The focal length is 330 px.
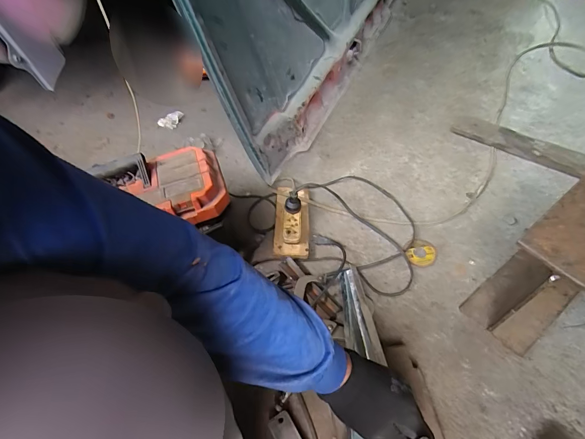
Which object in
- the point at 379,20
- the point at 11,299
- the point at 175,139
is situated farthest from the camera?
the point at 379,20

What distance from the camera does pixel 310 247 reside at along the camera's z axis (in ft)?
2.53

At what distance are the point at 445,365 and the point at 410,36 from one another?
4.109 feet

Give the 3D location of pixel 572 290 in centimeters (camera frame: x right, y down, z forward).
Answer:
(54.6, 13.8, 64.2)

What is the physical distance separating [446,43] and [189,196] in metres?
1.22

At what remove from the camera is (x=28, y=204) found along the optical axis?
19.7 centimetres

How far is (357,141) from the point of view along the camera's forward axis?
3.191ft

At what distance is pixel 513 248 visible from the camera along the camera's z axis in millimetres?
724

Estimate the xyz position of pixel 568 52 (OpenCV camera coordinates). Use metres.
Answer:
(0.947, -0.574, 1.130)

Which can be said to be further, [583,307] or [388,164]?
[388,164]

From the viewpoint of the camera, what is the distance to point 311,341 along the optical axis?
377 mm

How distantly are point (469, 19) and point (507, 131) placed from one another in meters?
0.74

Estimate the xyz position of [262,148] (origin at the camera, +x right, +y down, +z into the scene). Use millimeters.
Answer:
(-74, -174, 810)

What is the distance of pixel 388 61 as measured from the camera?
1.20 m

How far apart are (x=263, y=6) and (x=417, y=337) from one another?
75.8cm

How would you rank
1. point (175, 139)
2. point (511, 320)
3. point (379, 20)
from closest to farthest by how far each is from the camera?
point (511, 320) → point (175, 139) → point (379, 20)

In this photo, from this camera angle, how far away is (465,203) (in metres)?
0.80

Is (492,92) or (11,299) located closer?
(11,299)

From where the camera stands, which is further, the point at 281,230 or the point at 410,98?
the point at 410,98

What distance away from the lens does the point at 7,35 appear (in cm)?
61.9

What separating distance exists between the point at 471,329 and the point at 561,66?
39.75 inches

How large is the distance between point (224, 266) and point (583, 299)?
2.313 feet

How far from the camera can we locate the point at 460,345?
0.61 metres
